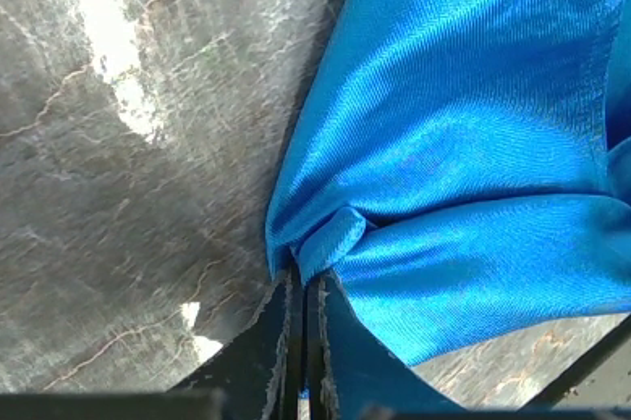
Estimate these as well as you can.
To get my fingers lined up with the cloth located at (580, 21), which way and how far do I move sideways, in metres?
0.072 metres to the right
From the fingertips, how far forward (along the gripper axis) is the cloth located at (580, 21), in metres?
approx. 0.062 metres
